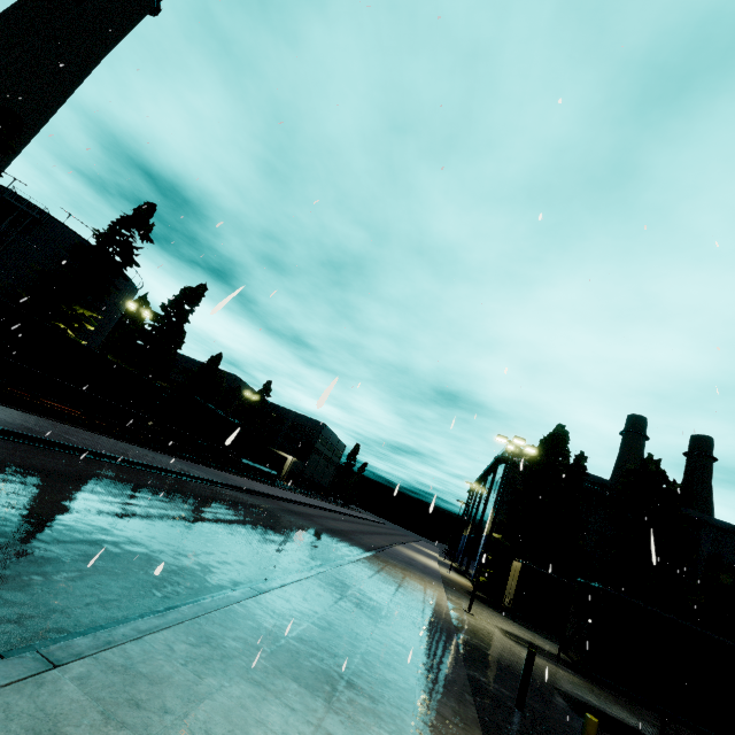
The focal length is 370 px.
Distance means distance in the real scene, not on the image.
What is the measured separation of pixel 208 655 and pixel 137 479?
13.5 meters

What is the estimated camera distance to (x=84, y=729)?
3.27 metres

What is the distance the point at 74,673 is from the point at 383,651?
6.48 metres

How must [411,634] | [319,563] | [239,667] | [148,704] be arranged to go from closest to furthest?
[148,704] → [239,667] → [411,634] → [319,563]

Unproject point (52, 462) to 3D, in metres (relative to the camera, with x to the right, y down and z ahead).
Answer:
(-10.85, 3.26, 12.65)

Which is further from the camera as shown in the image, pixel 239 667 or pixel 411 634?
pixel 411 634

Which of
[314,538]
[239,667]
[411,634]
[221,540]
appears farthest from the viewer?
[314,538]

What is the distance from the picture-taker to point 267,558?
42.1ft

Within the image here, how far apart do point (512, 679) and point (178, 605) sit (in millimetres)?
10720

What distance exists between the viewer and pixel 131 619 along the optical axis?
5586 mm

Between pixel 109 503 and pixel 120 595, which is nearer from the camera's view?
pixel 120 595

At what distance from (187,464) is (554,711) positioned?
26357 millimetres

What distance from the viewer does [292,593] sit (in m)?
9.47

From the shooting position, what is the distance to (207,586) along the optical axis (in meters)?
8.25

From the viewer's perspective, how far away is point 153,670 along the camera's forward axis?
4.40 m

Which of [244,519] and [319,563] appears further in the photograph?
[244,519]

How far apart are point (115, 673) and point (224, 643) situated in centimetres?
191

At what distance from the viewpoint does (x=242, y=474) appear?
1722 inches

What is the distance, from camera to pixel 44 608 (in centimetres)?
507

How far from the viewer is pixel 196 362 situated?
258 feet

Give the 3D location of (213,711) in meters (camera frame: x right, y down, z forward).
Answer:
(-1.76, 3.91, 4.18)

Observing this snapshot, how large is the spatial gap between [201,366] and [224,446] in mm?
30336

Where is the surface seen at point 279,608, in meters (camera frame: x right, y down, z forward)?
(-1.93, 5.30, 8.09)
